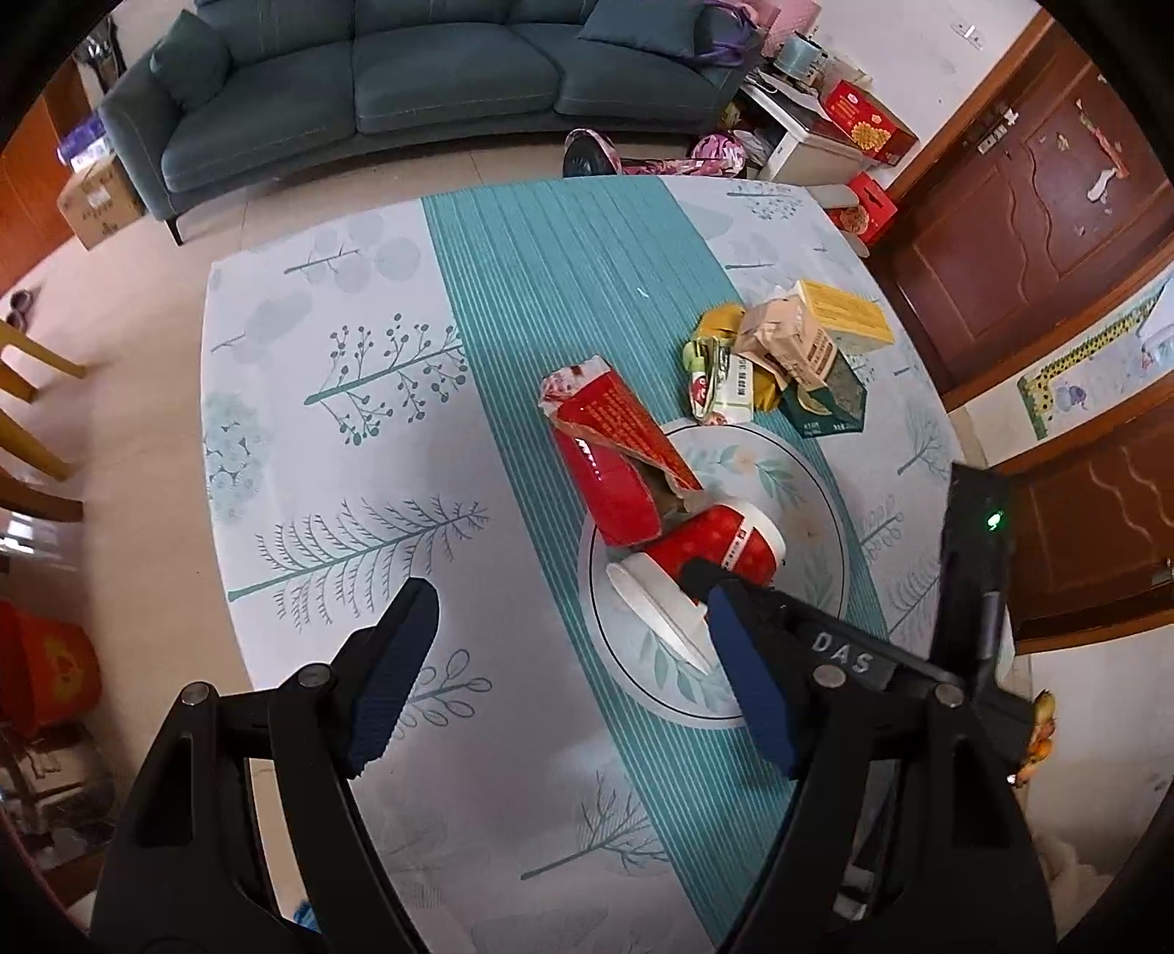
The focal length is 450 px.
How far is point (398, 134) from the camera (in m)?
1.012
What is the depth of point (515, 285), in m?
0.316
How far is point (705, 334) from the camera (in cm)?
31.6
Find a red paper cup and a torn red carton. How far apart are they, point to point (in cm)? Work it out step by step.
Red paper cup: pixel (731, 534), depth ≈ 23.1 cm
Torn red carton: pixel (633, 478), depth ≈ 23.7 cm
Gap across the image ≈ 6.1 cm
Depth gap = 23.7 − 23.1 = 0.6 cm
Total distance = √(gap across the image² + depth gap²) = √(6.1² + 0.6²) = 6.1 cm
